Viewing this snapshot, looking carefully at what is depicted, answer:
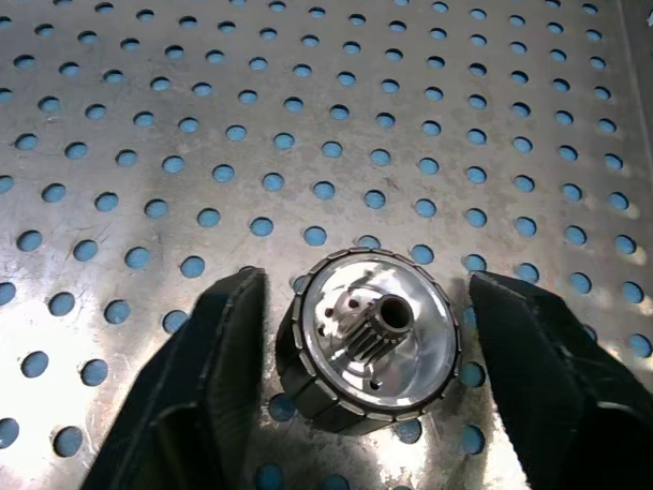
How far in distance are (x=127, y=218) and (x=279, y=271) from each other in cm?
4.5

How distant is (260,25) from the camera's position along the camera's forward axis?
15.2 cm

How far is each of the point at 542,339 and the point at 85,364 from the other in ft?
0.33

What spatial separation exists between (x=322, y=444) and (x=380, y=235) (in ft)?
0.19

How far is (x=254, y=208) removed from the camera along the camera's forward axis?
0.12 metres

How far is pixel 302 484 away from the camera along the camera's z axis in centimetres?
9.5

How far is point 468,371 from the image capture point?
11.0 cm

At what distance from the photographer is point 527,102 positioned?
0.15 meters

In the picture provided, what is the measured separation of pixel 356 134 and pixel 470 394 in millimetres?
83

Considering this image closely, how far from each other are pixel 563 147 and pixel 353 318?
0.352 feet

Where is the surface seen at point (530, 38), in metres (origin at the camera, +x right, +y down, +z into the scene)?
(0.080, -0.082, 0.165)

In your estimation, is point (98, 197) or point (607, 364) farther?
point (98, 197)

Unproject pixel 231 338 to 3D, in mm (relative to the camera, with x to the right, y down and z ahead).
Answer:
(-17, 17, 76)

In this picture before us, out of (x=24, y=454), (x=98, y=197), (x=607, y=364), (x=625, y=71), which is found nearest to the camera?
(x=607, y=364)

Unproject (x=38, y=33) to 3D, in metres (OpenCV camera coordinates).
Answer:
(-0.101, -0.074, 0.143)

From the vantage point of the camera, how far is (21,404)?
0.10m

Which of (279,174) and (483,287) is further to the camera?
(279,174)

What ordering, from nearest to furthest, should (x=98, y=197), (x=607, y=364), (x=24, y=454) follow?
(x=607, y=364), (x=24, y=454), (x=98, y=197)

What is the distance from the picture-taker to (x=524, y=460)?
0.07 m

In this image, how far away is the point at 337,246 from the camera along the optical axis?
0.390 ft

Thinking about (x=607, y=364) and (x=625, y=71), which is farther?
(x=625, y=71)

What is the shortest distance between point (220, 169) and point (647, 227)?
0.13 meters

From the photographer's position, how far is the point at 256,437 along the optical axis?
3.84 inches
